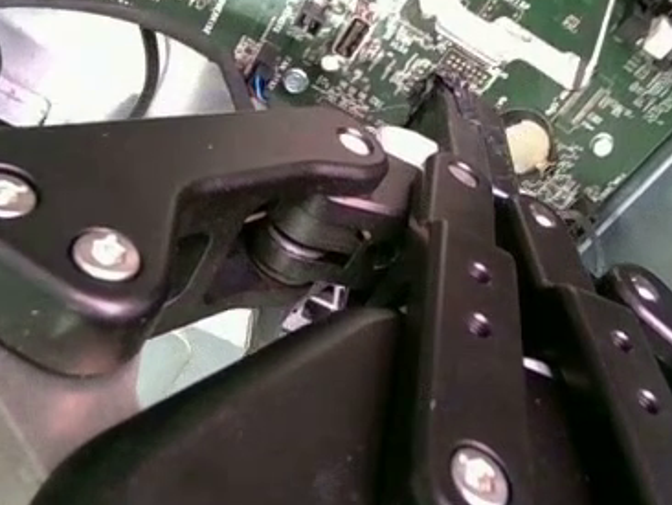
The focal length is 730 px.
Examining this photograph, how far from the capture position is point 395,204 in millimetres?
115

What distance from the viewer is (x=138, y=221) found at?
80 mm

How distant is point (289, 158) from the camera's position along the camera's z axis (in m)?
0.102

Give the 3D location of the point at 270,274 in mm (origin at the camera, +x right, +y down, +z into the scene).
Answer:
(-10, 3, 112)

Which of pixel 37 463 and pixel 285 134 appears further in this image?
pixel 285 134

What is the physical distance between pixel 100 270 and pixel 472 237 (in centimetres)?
5.3

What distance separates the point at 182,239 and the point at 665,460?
6.3 cm

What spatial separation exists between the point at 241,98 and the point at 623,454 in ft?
0.502

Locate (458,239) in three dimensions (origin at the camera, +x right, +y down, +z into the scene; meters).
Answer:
(0.017, -0.002, 0.100)

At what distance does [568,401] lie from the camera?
0.091m

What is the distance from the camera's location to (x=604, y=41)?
8.24 inches

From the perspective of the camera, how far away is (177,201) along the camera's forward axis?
0.280ft

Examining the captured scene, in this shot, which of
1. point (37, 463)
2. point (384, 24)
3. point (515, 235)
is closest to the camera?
point (37, 463)

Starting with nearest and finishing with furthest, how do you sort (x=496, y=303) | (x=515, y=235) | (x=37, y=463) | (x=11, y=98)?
(x=37, y=463), (x=496, y=303), (x=515, y=235), (x=11, y=98)

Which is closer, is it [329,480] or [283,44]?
[329,480]

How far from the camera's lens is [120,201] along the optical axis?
0.266ft

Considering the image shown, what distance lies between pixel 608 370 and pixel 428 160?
0.167 ft

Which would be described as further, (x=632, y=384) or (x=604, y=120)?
(x=604, y=120)

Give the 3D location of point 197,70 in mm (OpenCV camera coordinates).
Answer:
(-46, -61, 246)

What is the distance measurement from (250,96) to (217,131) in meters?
0.113

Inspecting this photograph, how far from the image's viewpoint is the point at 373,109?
9.16 inches

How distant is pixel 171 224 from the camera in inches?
3.23

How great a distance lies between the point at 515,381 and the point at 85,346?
0.143 feet
